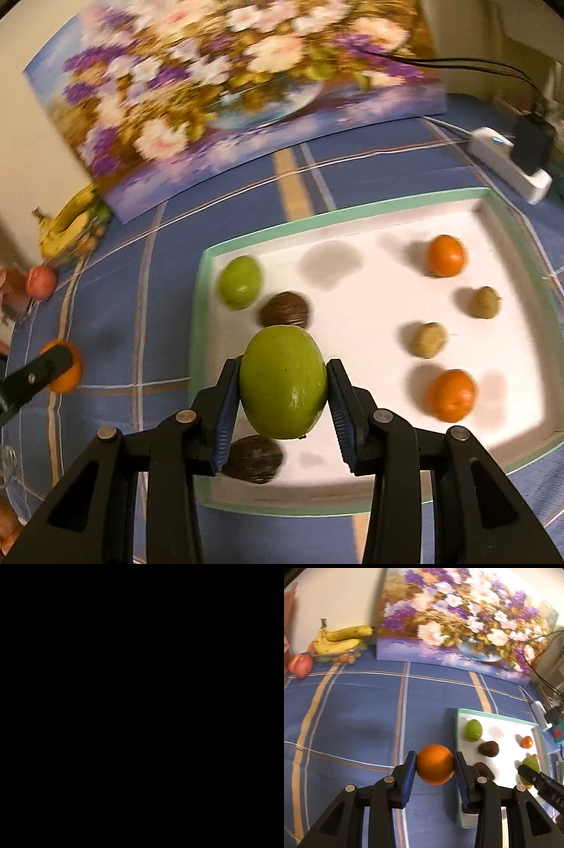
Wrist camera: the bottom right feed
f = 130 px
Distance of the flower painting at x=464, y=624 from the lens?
It's about 30.2cm away.
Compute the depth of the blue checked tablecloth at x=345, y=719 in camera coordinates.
The depth is 24.0cm.
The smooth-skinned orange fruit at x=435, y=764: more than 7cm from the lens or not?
yes
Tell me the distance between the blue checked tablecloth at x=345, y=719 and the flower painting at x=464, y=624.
~37.4cm
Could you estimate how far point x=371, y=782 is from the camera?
Approximately 18.4cm.
